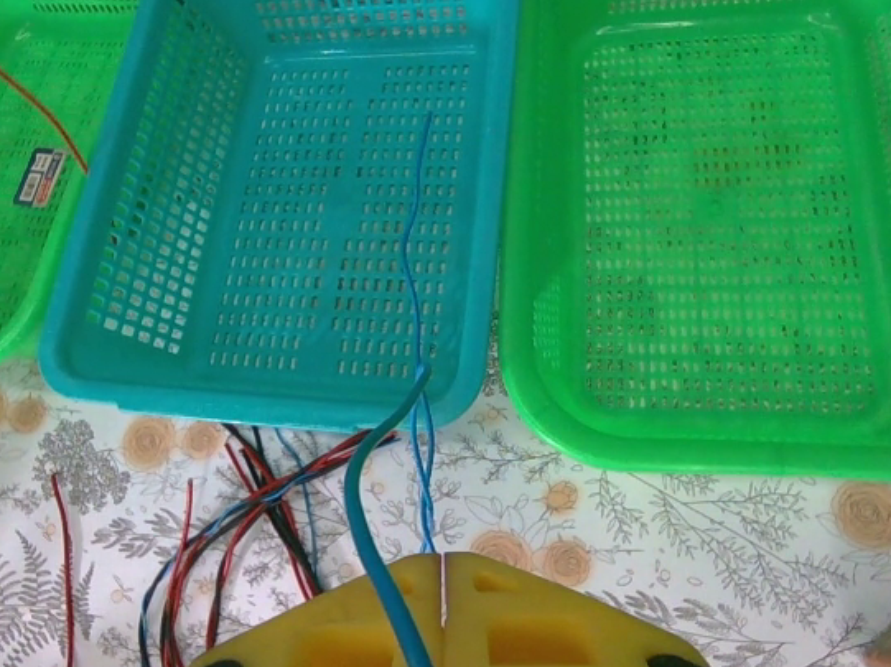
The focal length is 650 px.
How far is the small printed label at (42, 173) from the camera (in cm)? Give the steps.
Actual size ≈ 5.3 cm
Edges: (29, 207), (52, 150)
Apparent size = √((52 − 29)² + (207 − 150)²) = 61 px
Depth = focal length × actual size ÷ apparent size = 650 × 5.3 ÷ 61 = 56.5 cm
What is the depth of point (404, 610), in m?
0.072
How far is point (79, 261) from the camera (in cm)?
38.7
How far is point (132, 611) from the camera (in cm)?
42.3
